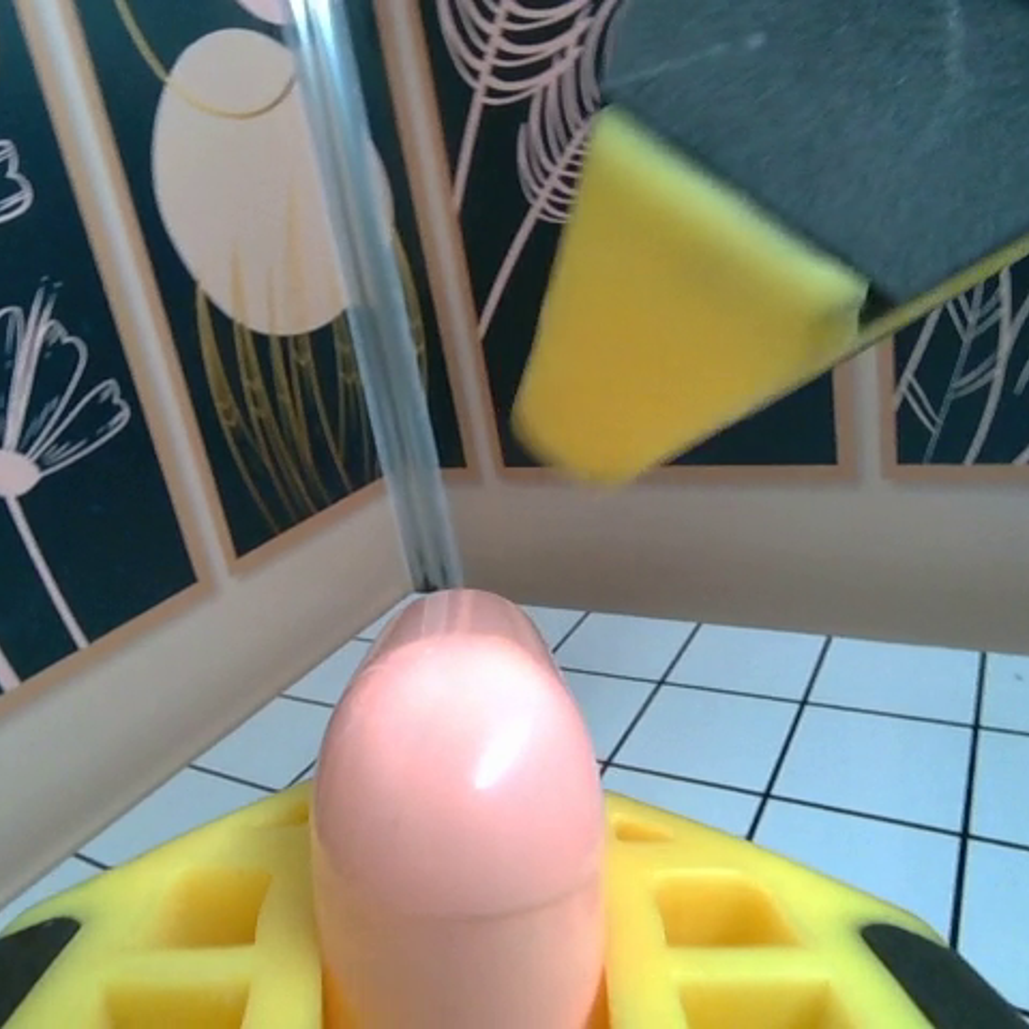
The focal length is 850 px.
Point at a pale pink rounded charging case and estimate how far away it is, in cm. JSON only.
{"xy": [455, 813], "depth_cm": 5.3}
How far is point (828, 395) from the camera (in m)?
0.650
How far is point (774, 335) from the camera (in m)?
0.084
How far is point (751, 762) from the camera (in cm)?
52.1
